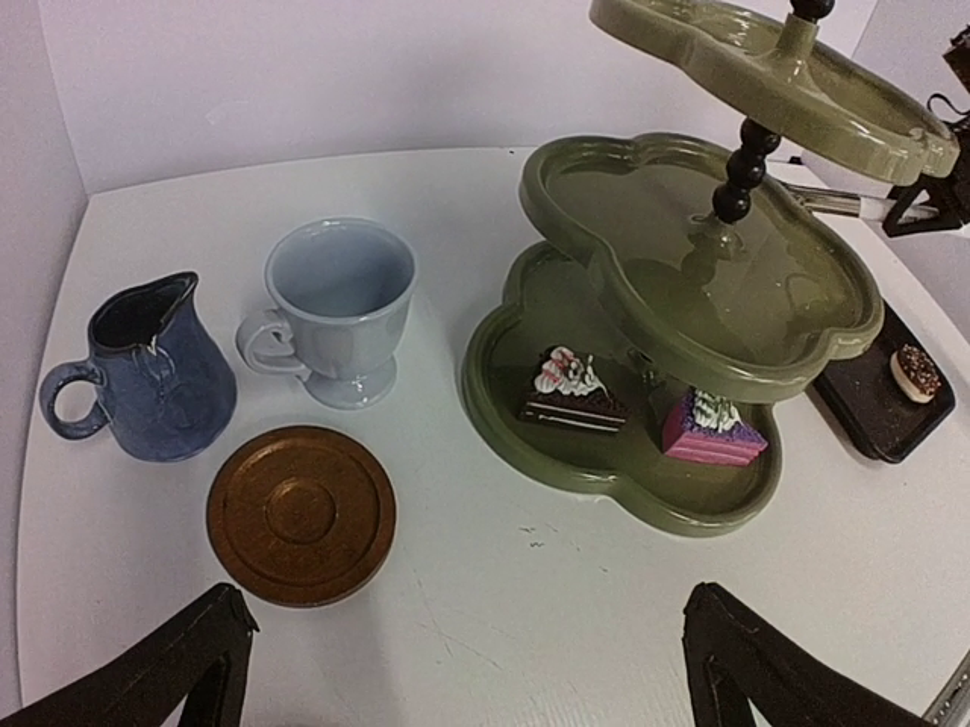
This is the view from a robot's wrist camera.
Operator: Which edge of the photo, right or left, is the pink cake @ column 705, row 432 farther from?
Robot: left
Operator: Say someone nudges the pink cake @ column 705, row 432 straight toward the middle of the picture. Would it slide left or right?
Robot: left
